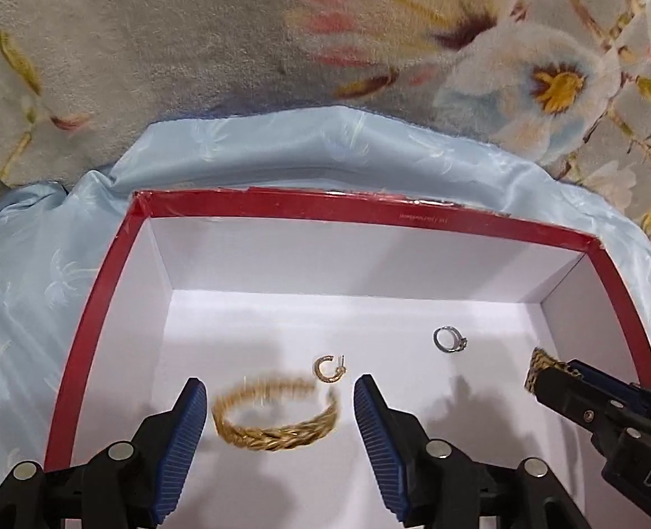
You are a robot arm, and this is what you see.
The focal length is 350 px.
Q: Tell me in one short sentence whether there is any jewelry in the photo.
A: Yes, there is jewelry in the photo.
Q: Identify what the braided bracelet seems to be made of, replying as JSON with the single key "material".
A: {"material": "gold-colored metal"}
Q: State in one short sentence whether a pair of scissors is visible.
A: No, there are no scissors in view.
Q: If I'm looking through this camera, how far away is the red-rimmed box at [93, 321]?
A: approx. 12.1 centimetres
